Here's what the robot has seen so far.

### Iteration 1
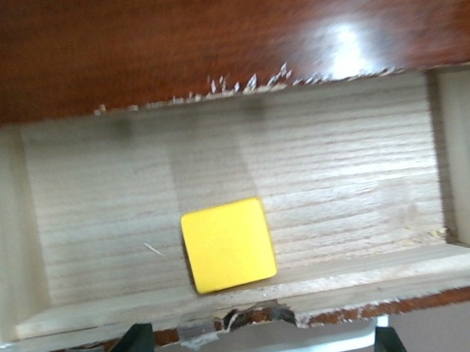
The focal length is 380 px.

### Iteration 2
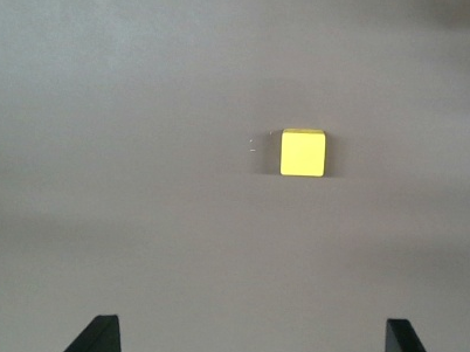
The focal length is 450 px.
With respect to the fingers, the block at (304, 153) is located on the right.
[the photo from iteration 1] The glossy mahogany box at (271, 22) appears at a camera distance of seven inches.
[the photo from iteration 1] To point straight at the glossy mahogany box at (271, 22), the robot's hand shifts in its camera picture up.
